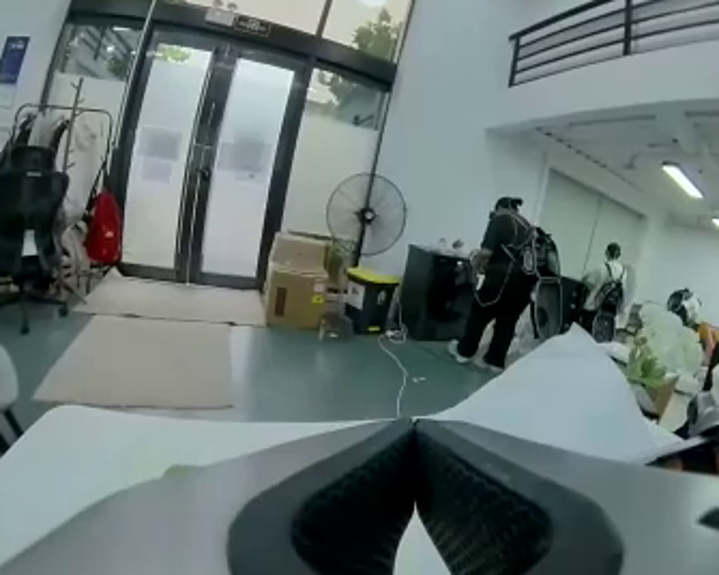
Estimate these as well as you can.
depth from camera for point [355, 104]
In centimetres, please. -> 318.0 centimetres.
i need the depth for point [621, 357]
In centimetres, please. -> 187.4 centimetres.
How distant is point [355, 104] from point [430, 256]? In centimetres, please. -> 186.0 centimetres.
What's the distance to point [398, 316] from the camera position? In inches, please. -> 129.1 inches.
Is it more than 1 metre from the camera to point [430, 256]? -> Yes.
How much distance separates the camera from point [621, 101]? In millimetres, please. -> 1804 millimetres.
